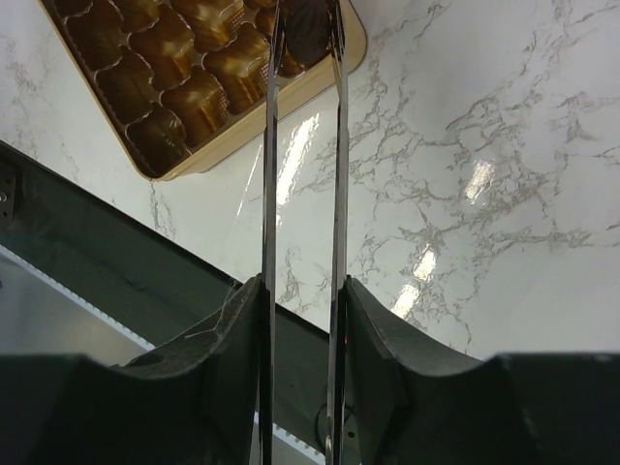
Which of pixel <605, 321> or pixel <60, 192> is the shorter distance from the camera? pixel <605, 321>
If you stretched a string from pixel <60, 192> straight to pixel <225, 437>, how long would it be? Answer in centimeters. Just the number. 40.1
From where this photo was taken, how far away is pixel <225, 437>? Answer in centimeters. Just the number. 7.7
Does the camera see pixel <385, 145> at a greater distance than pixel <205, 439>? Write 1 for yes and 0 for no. 1
